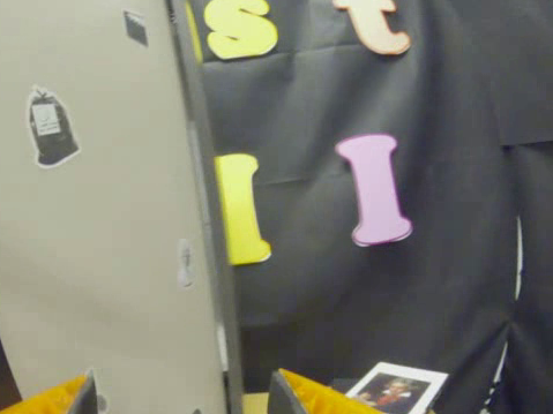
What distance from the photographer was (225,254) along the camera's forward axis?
0.406m

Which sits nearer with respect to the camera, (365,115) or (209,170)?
(209,170)

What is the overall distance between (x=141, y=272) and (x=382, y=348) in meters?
0.862

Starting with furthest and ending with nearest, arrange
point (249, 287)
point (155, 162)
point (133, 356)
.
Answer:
1. point (249, 287)
2. point (155, 162)
3. point (133, 356)

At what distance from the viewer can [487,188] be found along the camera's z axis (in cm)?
94.0

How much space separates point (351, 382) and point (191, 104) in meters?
0.674

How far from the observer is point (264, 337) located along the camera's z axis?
90.1 centimetres

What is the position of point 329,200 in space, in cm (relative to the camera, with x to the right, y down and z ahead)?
(13.5, -2.1, 93.3)

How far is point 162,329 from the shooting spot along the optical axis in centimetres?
28.7

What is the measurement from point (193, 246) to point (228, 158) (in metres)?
0.599

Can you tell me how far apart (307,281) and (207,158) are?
0.607m

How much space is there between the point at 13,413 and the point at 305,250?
0.853 meters

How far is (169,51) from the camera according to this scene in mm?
373

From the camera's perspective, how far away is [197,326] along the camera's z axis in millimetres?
357

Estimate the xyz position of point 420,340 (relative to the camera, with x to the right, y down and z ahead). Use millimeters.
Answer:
(430, 400, 934)

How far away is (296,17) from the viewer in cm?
95.7

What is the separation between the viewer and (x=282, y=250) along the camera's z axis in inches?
36.18

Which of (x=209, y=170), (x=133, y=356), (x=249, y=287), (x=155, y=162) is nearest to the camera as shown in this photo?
(x=133, y=356)

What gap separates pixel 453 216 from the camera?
938 millimetres

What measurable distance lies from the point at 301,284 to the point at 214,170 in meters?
0.595

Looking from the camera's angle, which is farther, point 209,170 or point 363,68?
point 363,68

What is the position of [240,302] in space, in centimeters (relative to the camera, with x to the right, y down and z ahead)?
(-8.3, 27.0, 89.6)

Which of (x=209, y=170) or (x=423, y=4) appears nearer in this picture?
(x=209, y=170)
